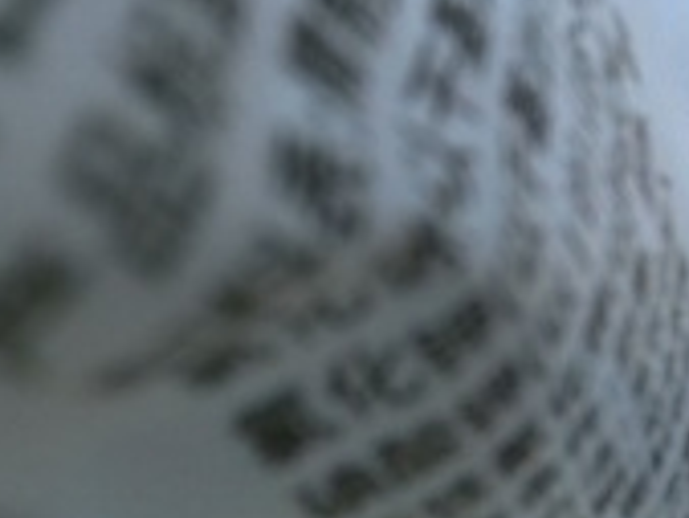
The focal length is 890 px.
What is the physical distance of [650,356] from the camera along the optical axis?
62 mm

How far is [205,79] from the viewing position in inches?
1.56

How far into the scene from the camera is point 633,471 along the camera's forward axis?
6.3 centimetres

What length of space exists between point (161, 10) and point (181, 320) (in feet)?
0.04

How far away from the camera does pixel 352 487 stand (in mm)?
50

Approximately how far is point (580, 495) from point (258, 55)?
0.04m

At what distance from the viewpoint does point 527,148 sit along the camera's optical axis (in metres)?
0.05

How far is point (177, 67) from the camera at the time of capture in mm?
39

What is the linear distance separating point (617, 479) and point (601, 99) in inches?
1.05

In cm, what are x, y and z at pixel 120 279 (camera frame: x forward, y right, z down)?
(4.0, -1.0, 0.1)

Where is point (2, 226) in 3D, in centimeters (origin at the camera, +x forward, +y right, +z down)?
(3.8, -1.4, -0.1)

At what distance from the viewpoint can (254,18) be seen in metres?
0.04

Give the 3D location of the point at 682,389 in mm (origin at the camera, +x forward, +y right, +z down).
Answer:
(66, 26, 10)

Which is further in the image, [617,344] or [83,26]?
[617,344]

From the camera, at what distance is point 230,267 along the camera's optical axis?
0.04m

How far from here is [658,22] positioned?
0.06 meters

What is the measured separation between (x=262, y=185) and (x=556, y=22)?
22mm
